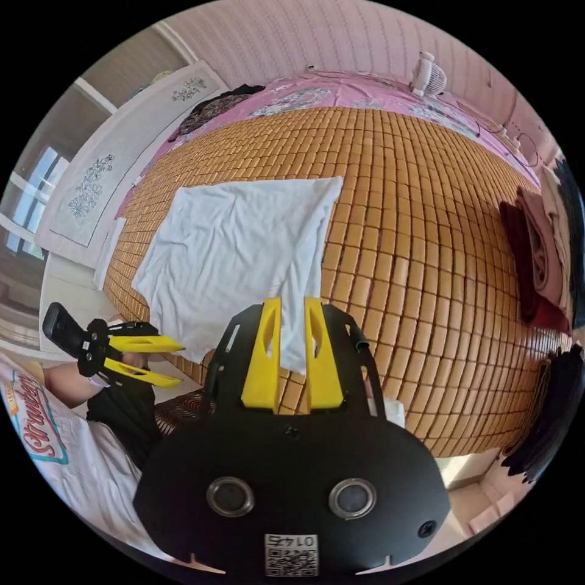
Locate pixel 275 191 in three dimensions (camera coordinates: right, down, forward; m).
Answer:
(-0.036, -0.213, 0.304)

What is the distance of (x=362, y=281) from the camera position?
0.739ft

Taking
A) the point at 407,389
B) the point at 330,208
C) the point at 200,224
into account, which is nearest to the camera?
the point at 407,389

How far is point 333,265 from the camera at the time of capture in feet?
0.794

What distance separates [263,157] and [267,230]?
0.257 m

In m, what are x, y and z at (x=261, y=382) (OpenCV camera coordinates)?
(-0.013, 0.035, 0.064)

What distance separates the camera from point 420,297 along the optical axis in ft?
0.653

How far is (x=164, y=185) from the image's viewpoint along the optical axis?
1.599ft

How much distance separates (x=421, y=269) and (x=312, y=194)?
224mm

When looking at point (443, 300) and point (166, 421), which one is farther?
point (166, 421)

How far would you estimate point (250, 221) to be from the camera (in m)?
0.299

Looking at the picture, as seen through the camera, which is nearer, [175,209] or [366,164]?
[366,164]

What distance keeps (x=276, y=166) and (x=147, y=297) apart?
0.456 metres

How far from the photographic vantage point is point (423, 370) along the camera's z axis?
0.180m

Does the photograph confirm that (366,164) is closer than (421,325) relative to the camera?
No

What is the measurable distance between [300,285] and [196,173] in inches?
21.22

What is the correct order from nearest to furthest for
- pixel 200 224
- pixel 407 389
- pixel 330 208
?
pixel 407 389 → pixel 330 208 → pixel 200 224

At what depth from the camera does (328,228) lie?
10.12 inches

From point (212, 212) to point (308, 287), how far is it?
29.2 cm

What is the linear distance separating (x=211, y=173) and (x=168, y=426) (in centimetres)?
70.0

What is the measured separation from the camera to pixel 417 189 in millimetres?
232

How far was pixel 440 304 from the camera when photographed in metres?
0.188

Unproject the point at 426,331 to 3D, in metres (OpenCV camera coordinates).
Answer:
(0.182, 0.047, 0.188)
